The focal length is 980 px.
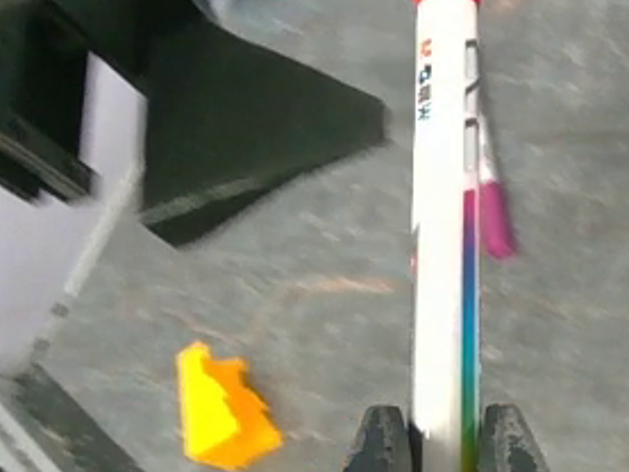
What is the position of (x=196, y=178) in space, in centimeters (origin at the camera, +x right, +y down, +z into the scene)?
(-3.1, -1.5, 27.6)

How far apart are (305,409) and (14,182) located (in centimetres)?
28.3

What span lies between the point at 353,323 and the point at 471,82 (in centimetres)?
37.1

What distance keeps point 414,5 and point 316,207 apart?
5.21 inches

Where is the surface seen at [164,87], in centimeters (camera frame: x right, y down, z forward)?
(-4.2, -4.2, 29.6)

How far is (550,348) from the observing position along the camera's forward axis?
42.4 cm

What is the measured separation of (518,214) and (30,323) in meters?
0.478

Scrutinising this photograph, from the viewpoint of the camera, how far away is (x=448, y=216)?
14.4 cm

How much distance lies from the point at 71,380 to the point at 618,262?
0.417 meters

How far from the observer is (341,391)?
506mm

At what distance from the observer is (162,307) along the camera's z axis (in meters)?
0.651

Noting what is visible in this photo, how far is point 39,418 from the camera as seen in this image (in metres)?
0.714

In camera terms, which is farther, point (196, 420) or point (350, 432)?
point (196, 420)

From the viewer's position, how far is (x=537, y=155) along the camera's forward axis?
473mm

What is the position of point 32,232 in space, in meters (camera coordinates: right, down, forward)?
(-0.211, -0.001, 0.792)

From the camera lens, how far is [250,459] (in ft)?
1.748

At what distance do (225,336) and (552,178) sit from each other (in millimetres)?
229

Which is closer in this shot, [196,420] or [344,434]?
[344,434]

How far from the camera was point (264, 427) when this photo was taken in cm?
52.5

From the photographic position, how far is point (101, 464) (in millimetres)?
638
